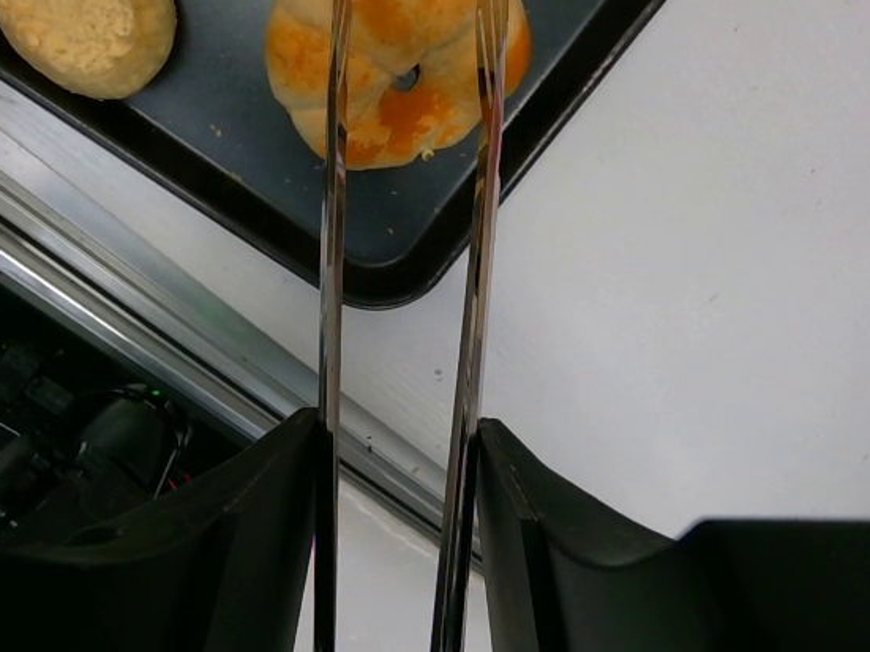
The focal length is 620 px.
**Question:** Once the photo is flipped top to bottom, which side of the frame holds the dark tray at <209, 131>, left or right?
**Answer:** left

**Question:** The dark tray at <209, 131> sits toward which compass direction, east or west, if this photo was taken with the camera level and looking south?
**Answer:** east

